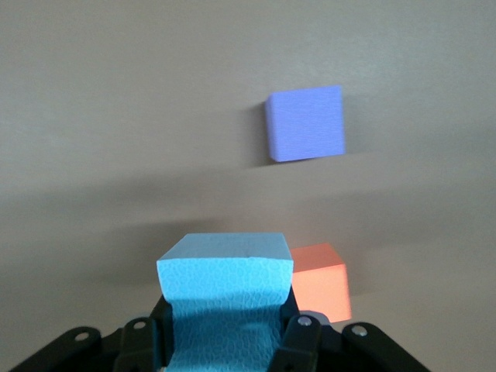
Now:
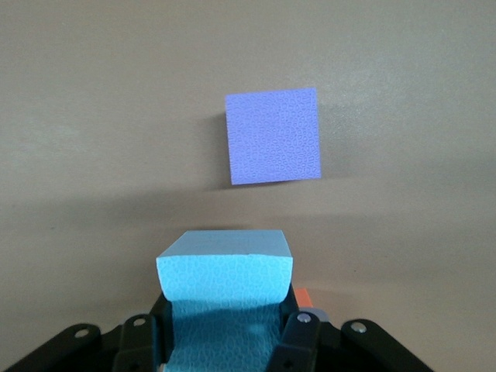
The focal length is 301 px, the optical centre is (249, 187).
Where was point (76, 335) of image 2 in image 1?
on the gripper
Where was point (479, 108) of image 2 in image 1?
[461, 93]
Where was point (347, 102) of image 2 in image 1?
[358, 92]
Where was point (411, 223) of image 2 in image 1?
[409, 187]
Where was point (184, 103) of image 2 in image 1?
[226, 97]
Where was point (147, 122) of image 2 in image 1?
[197, 113]
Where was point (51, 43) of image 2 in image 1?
[114, 50]
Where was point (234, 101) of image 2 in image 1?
[278, 97]
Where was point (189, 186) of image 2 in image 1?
[233, 164]
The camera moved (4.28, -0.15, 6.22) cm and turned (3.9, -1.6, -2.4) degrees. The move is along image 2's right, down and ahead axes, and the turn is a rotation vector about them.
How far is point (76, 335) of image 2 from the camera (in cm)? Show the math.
Same point in image 1: it moves with the camera, so can't triangulate
Estimated depth ≈ 10.7 cm
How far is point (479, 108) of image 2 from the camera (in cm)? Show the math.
Same point in image 1: (461, 93)
Lens distortion: small
With the camera's turn undone = (461, 93) rotated by (-3.9, 1.6, 2.4) degrees = (473, 122)
Disparity in y = 122 − 108 = 14 px
Pixels from centre = 122 − 187 = -65 px
Depth = (focal length × move down − pixels from centre × move ahead) ÷ disparity = (301 × (-0.15) − (-65) × 6.22) ÷ 14 = (-45.15 − (-404.3)) ÷ 14 = 359.15 ÷ 14 = 25.7 cm
